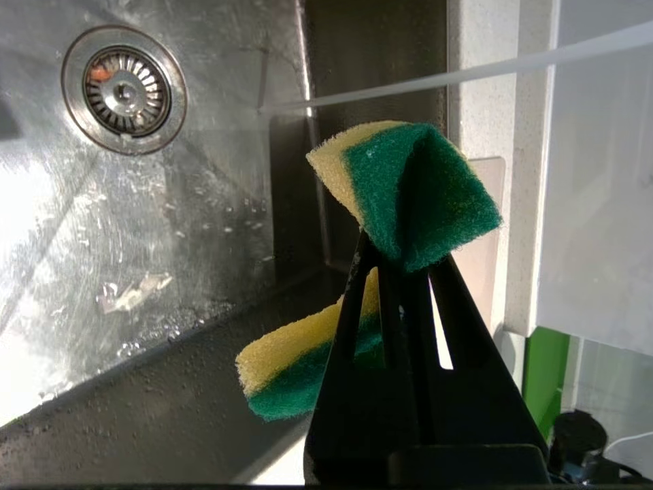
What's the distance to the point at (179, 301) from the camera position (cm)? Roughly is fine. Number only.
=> 51
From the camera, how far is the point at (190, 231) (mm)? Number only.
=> 515
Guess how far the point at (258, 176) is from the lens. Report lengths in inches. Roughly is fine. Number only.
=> 22
